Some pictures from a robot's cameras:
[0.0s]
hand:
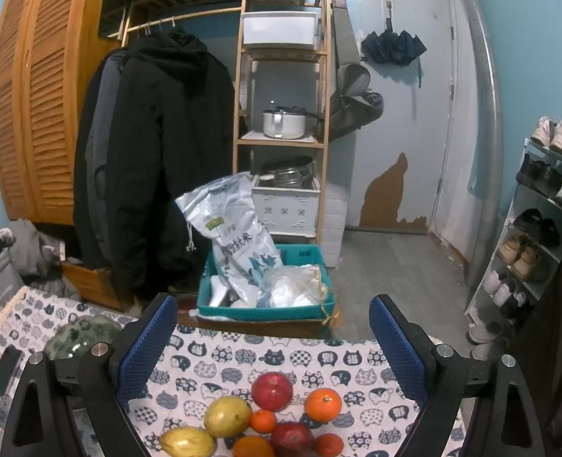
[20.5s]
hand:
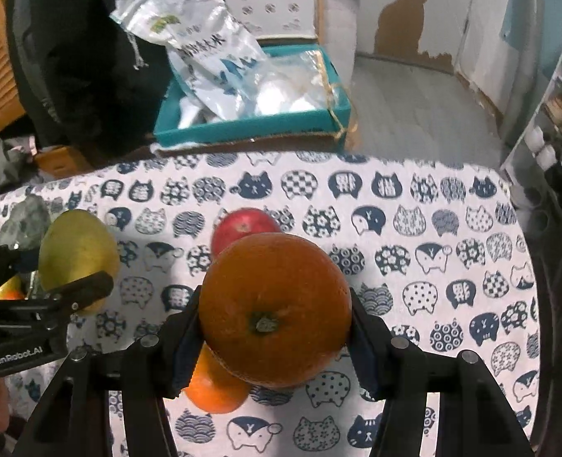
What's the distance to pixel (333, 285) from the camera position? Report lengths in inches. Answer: 3.3 inches from the camera.
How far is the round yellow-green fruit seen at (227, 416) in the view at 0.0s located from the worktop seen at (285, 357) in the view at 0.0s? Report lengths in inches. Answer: I get 7.1 inches.
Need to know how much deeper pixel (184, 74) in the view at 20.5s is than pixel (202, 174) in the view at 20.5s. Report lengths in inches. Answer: The gap is 3.8 inches.
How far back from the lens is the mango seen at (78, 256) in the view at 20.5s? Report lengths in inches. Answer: That's 5.1 inches.
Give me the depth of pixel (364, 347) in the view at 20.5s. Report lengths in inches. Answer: 2.9 inches, roughly.
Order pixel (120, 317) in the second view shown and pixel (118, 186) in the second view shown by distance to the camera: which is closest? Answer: It looks like pixel (120, 317) in the second view shown is nearer.
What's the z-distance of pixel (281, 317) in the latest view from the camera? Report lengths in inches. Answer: Pixel (281, 317) in the latest view sits about 3.0 inches away.
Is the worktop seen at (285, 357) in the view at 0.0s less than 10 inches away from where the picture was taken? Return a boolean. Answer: False
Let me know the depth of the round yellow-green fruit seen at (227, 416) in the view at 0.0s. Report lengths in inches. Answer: About 11.5 inches.
